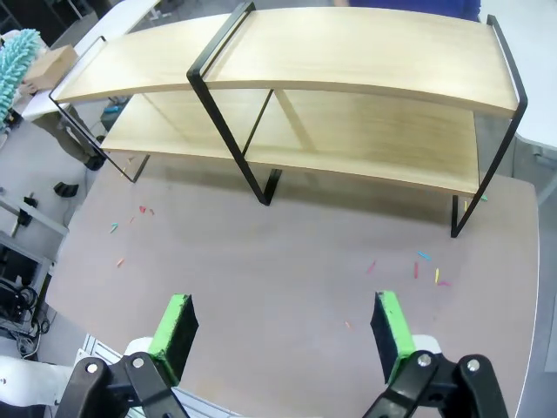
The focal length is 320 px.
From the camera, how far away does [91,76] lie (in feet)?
1.69

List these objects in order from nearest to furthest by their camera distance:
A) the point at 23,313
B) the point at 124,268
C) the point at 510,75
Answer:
the point at 510,75 → the point at 124,268 → the point at 23,313

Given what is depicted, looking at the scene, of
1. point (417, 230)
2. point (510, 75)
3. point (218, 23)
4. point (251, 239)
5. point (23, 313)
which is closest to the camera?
point (510, 75)

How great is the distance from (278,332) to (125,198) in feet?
1.81

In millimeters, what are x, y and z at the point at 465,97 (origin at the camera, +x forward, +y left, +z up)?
(281, -200, 126)

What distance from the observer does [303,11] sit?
1.362 feet

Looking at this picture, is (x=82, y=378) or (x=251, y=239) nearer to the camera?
(x=82, y=378)

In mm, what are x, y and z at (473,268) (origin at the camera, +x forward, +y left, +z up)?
(512, -367, -102)

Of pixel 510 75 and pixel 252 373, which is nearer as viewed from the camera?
pixel 510 75

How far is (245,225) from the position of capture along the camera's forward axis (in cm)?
66.9

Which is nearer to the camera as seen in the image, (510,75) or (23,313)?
(510,75)

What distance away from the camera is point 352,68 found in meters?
0.34

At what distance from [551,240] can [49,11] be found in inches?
288.02

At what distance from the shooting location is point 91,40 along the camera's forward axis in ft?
5.01

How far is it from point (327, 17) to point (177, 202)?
0.54m

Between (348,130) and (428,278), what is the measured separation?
0.31 metres

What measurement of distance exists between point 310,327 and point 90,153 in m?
2.23

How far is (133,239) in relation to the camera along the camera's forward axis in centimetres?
73.1

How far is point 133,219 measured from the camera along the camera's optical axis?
2.488 feet

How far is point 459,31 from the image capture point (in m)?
0.33

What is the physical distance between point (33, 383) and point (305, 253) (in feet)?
2.32

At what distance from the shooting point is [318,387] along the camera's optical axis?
1.620 feet

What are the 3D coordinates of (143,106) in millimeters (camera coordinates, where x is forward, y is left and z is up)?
(708, 341, 272)
